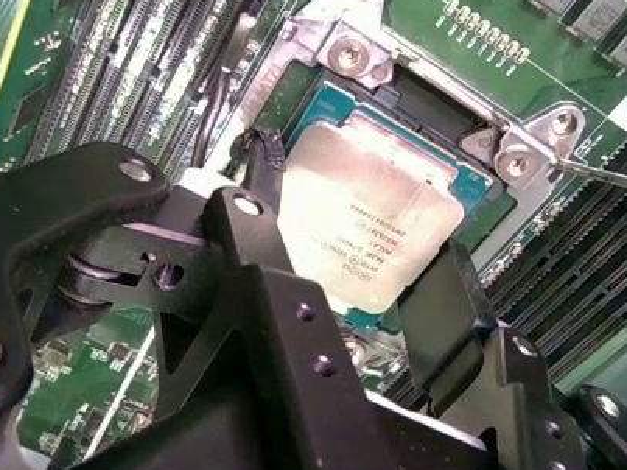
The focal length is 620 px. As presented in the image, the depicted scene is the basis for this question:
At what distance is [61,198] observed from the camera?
3.61 inches

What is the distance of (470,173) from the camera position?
14.7cm

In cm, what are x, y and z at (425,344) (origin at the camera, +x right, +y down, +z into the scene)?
(2.6, 2.6, 14.3)

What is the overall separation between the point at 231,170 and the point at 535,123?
7.4 cm

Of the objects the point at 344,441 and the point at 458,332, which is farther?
the point at 458,332

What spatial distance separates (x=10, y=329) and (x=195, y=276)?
0.141ft

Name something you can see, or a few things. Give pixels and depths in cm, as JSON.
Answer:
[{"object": "socket", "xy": [324, 63], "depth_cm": 13.5}, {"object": "cpu", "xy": [366, 221], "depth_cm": 15.0}]

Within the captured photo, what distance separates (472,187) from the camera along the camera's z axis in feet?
0.488

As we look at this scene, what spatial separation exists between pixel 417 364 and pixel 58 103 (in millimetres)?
104

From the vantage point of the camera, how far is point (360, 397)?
0.078m

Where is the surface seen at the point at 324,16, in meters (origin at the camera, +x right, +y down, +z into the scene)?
(0.002, -0.047, 0.135)

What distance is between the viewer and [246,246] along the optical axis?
0.101 meters

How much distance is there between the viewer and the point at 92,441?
8.35 inches

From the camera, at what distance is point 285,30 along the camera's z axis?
0.135 meters

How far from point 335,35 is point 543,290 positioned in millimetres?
89

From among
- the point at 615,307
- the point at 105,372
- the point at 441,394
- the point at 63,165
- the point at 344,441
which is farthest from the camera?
the point at 105,372

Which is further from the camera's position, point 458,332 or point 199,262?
point 458,332

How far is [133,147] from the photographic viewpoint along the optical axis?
0.151 m
